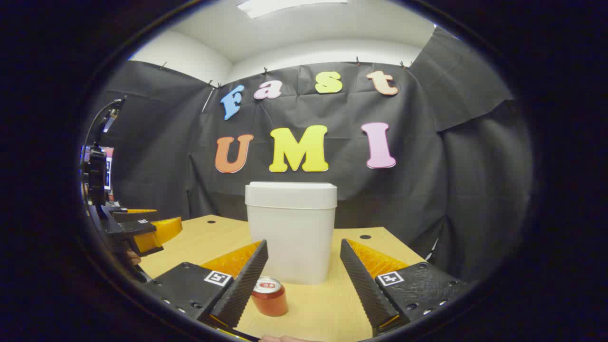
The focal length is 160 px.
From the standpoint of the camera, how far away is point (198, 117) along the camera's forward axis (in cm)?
101.6

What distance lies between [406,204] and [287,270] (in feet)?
2.417

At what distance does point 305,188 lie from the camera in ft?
0.956

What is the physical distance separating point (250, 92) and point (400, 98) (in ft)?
3.688

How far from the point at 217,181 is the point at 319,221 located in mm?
930

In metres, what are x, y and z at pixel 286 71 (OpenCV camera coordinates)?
(-0.159, -0.995, 0.986)

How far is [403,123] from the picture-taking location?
702mm

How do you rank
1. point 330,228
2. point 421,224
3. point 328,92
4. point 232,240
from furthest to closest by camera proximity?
point 328,92
point 421,224
point 232,240
point 330,228

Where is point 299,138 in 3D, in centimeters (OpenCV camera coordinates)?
(-3.6, -25.5, 88.2)

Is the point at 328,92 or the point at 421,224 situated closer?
the point at 421,224

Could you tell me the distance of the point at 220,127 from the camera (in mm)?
1020

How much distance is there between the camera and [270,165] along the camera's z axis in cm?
90.5

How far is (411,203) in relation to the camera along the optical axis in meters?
0.696

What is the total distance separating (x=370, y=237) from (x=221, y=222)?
85.3cm

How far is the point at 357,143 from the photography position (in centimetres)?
79.1

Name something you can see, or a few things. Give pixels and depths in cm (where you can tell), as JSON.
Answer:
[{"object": "red pop can", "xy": [269, 297]}, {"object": "white bin", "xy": [290, 232], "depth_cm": 30.1}, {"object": "worktop", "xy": [213, 242], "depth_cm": 50.8}]

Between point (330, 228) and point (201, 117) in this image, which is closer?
point (330, 228)

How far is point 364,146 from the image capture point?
30.54 inches
